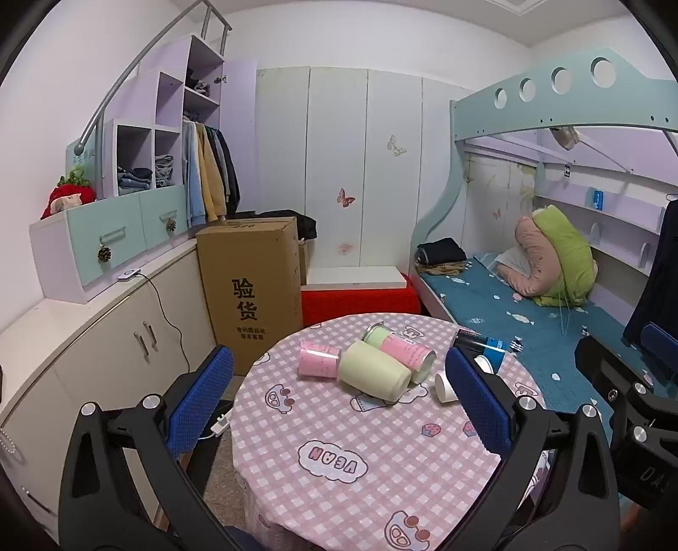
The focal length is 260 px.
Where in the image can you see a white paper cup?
[445, 388]

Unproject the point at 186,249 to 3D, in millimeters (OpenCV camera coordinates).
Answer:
(-692, -108, 1032)

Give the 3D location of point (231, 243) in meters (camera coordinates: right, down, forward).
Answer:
(-0.473, -0.128, 1.066)

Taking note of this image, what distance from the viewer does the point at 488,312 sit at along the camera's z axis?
1182 millimetres

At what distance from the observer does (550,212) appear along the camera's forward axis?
1258mm

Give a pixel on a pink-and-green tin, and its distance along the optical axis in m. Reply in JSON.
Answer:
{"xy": [403, 349], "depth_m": 0.429}

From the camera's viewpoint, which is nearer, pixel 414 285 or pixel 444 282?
pixel 444 282

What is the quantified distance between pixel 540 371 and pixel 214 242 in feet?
4.811

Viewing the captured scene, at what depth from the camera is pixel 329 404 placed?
39.0 centimetres

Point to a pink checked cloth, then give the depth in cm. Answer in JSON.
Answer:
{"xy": [339, 487], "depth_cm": 24.7}

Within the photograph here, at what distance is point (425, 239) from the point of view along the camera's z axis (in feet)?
5.988

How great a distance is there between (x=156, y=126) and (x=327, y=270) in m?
1.408

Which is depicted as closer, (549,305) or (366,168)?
(549,305)

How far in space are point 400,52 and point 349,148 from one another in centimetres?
88.6

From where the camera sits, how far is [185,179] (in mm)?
1089

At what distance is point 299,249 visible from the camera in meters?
1.476

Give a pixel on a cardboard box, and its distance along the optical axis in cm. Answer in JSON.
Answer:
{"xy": [250, 288], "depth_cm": 115.6}

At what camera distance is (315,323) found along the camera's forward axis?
5.215ft

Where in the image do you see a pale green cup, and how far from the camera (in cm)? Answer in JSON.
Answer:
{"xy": [373, 374], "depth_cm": 38.4}

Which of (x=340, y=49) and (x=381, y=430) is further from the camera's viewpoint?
(x=340, y=49)

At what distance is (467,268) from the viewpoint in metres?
1.750

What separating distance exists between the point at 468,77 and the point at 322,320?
211.0cm

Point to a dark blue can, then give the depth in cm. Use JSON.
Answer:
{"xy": [483, 344], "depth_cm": 42.5}
